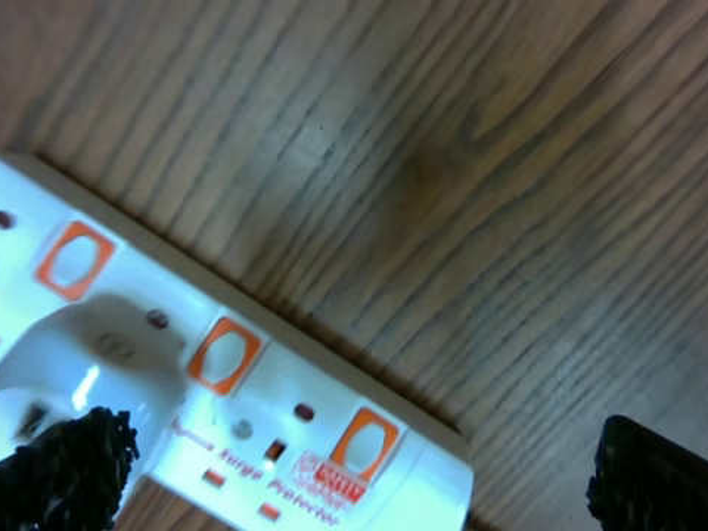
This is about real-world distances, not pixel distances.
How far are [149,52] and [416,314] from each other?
12.2 centimetres

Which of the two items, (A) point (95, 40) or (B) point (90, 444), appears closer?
(B) point (90, 444)

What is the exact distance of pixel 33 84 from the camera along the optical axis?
0.516 ft

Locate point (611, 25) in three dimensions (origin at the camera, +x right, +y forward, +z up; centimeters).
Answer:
(7.7, 13.9, 7.2)

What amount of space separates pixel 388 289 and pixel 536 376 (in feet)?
0.203

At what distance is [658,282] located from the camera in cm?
15.7

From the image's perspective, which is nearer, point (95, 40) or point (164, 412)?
point (164, 412)

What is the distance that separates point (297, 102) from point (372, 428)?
0.107 m

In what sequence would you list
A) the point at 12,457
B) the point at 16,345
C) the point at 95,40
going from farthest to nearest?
1. the point at 95,40
2. the point at 16,345
3. the point at 12,457

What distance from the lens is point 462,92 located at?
14.7 cm

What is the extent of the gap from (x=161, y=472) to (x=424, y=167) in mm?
134

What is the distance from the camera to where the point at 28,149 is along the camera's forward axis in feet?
0.534

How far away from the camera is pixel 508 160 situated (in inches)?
5.96

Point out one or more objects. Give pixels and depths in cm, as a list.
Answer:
- strip (359, 480): 15.6 cm

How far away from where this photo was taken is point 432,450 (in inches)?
6.21

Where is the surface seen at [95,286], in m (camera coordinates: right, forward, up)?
(-0.079, 0.148, -0.007)

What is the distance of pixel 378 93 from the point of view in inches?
5.88

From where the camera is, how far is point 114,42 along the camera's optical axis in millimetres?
152
